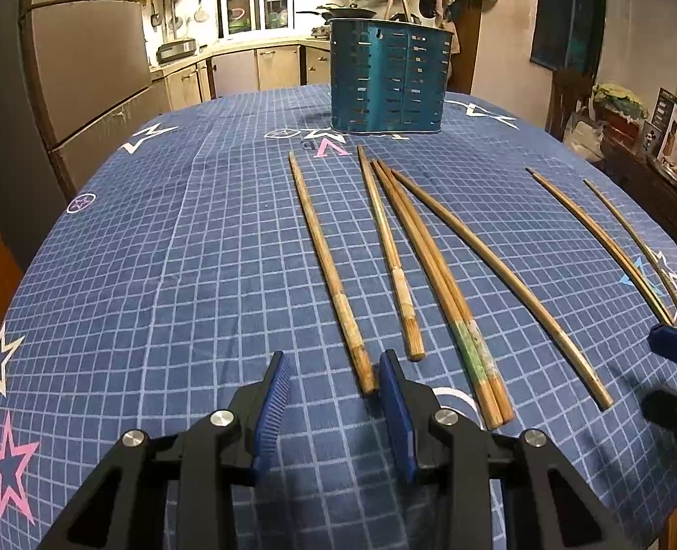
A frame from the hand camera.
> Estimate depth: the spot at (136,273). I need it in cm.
It's roughly 16.8 centimeters from the lens.
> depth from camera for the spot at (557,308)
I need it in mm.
Around 149 millimeters.
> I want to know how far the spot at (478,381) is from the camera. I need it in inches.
It's roughly 4.6 inches from the lens.
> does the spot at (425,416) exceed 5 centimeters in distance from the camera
yes
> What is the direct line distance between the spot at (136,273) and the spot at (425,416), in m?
I'd say 0.187 meters.
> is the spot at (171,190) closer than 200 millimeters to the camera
no
